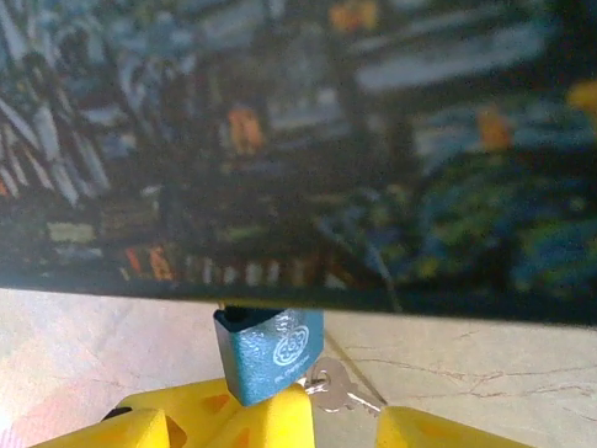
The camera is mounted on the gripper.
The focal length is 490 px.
Tell me if the small silvery key @ (332, 387) is nearer to the camera than 34 cm. (Y/N) -> Y
Of the two, pixel (304, 403) and pixel (192, 315), which is closest to the camera? Tell me briefly. -> Pixel (304, 403), it seems.
Would you say pixel (284, 320) is behind pixel (12, 400), depth-wise, from the camera's view? (Y/N) -> N
please estimate depth for the padlock @ (271, 352)
(Unit: cm) Answer in a sentence. -> It's roughly 9.6 cm from the lens.
For this photo, is pixel (111, 319) or pixel (244, 347) closer to the camera? Tell me briefly. -> pixel (244, 347)
Between the small silvery key @ (332, 387) and the padlock @ (271, 352), how far is it (cm)? Answer in a sentence. -> That's roughly 6.2 cm.
Give the depth of pixel (270, 385) relative to the camera. (Unit: cm) Answer in a sentence. -> It's about 10.0 cm away.
